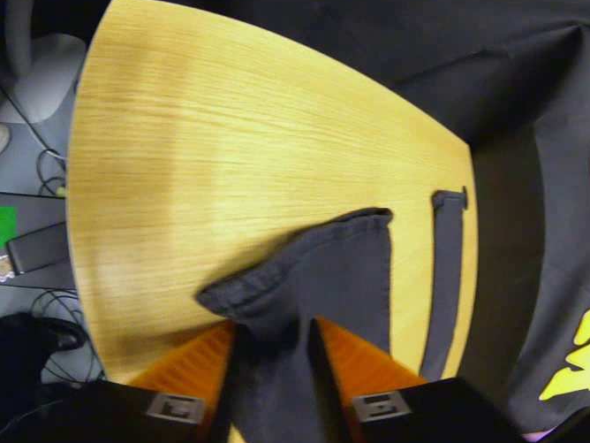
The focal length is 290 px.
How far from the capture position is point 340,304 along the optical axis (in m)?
0.198

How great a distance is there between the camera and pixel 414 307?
1.035 feet

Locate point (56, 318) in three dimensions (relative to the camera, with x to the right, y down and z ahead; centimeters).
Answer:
(-69.7, 34.0, 56.8)

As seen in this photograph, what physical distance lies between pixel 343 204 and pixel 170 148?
136 mm

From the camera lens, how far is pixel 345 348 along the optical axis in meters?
0.115

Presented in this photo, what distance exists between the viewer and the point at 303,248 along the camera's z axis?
0.559 feet

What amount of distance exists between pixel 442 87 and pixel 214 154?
713 millimetres

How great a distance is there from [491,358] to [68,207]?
882 millimetres

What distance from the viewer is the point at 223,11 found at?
1.616 ft

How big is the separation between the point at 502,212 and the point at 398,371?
0.662 m

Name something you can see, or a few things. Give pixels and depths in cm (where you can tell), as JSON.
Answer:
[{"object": "wooden table", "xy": [211, 154], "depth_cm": 13.9}, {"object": "green sticker", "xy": [2, 225]}, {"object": "jeans", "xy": [326, 278], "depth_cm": 18.8}]

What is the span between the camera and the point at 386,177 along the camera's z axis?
0.264 m

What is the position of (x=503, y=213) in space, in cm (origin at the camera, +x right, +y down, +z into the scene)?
(50.9, -1.6, 55.0)

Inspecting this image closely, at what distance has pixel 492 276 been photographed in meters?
0.580

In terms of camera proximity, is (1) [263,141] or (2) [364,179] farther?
(2) [364,179]

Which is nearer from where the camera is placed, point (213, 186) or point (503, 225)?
point (213, 186)

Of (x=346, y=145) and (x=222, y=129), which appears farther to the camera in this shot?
(x=346, y=145)

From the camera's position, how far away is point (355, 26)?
497mm
